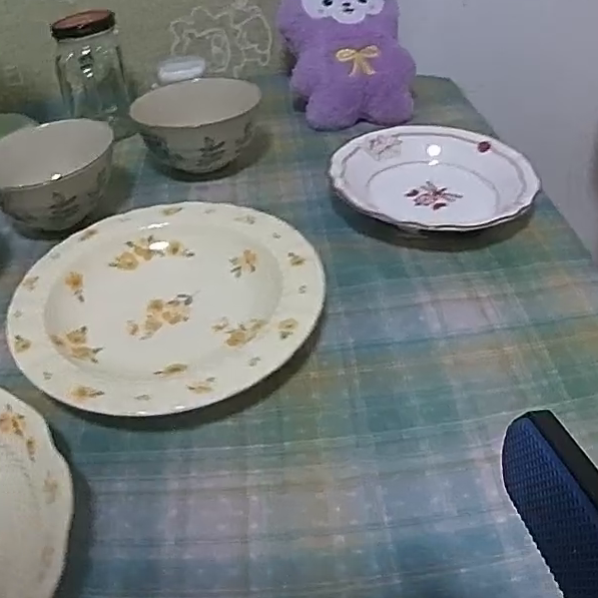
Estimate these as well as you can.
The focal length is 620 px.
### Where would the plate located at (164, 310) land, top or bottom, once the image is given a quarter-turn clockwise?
Top

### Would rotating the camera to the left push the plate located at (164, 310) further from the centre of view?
No

